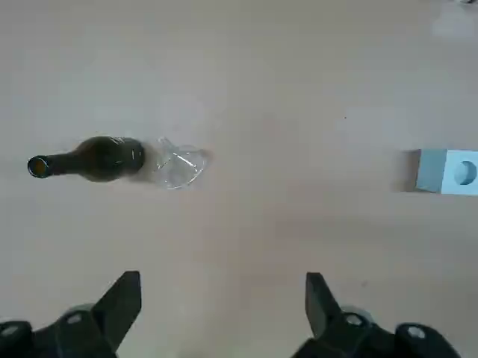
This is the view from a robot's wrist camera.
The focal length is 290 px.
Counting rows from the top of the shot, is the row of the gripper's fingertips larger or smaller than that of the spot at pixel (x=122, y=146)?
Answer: Larger.
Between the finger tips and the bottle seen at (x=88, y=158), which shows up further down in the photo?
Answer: The finger tips.
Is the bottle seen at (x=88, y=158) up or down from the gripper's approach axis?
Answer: Up.
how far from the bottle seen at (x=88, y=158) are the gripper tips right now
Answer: 396 millimetres.
